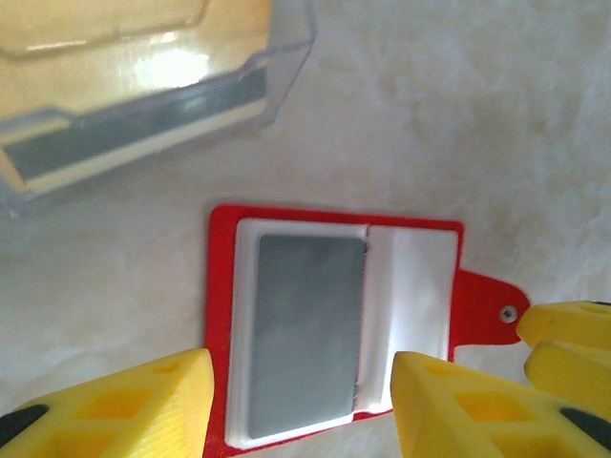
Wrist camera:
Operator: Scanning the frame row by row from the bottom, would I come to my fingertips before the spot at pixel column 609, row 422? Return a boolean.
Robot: false
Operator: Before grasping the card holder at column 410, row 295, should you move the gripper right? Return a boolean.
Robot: true
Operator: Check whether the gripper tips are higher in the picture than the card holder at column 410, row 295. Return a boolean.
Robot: false
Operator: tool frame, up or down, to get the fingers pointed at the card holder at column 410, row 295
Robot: down
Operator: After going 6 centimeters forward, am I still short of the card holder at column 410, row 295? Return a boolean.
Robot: true
